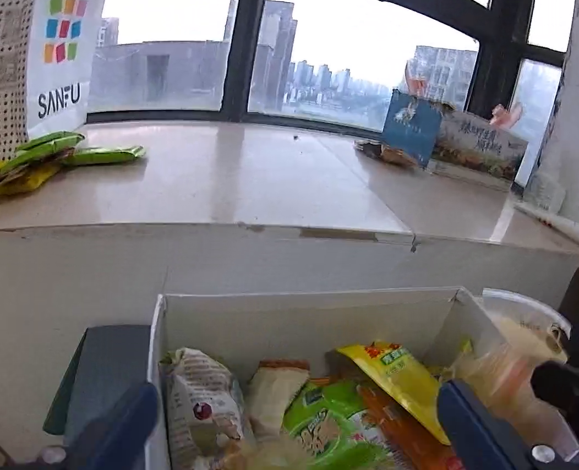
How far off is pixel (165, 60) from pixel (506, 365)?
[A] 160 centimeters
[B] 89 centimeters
B

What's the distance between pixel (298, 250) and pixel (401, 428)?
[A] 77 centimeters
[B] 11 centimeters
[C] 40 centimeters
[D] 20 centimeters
D

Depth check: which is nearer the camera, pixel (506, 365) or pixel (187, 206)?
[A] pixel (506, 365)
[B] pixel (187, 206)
A

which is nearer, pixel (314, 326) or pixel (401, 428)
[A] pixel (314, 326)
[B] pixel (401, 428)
B

